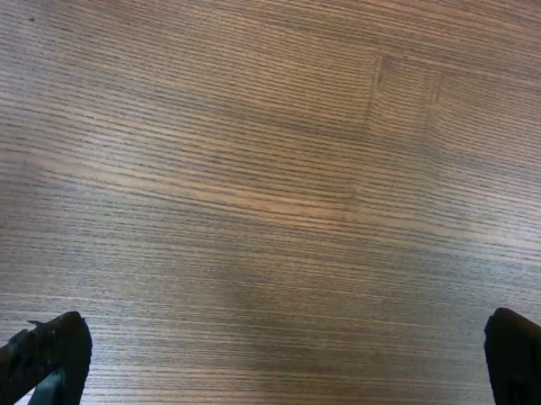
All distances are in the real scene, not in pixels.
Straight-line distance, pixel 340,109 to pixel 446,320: 14 cm.
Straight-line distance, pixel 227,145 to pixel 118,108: 6 cm.
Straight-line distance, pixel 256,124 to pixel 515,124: 16 cm.
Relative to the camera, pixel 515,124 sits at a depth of 21 cm.
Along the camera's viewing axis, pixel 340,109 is 20 cm out.
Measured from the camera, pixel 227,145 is 19 cm away.
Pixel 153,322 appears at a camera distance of 20 cm.
